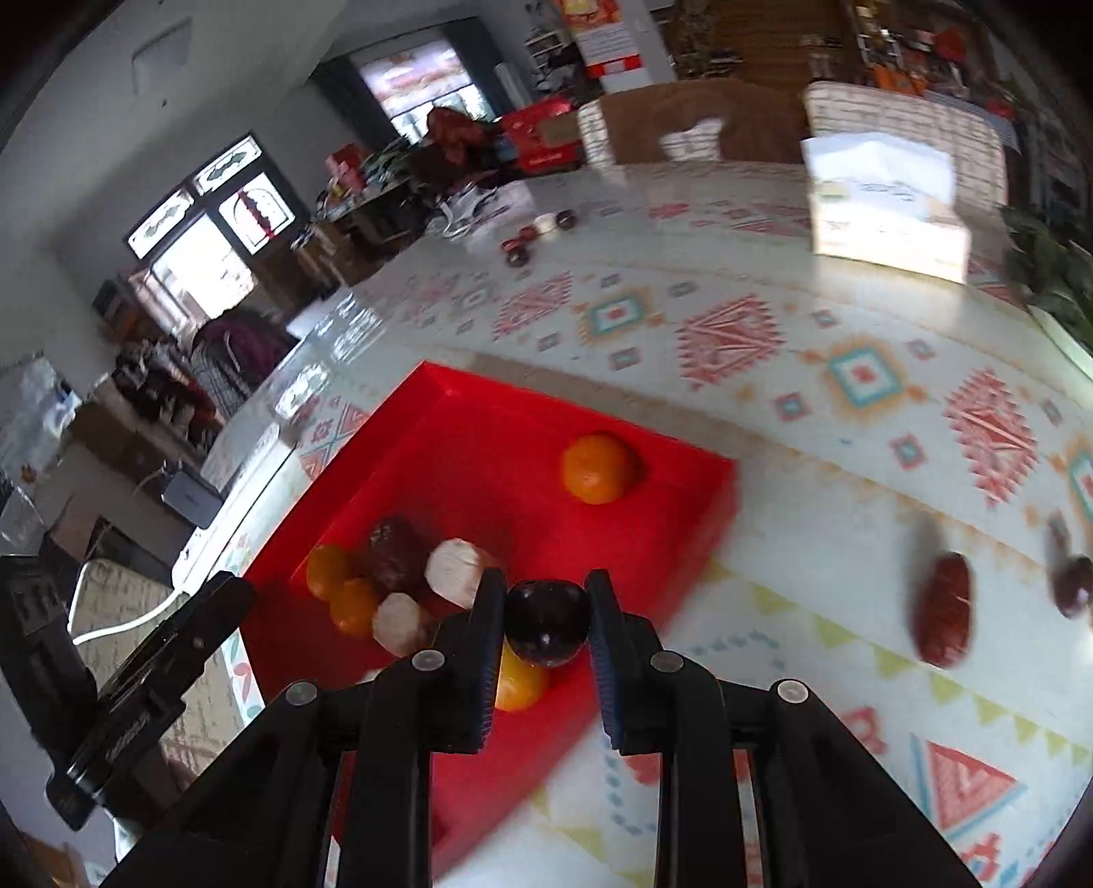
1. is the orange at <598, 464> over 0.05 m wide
no
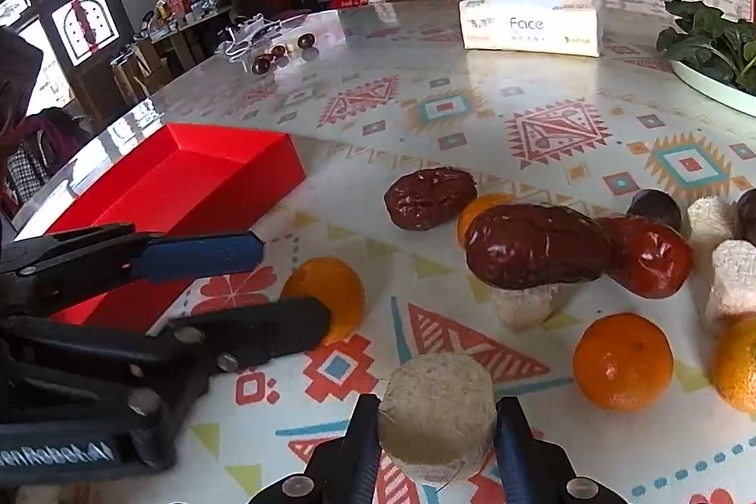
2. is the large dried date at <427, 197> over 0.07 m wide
no
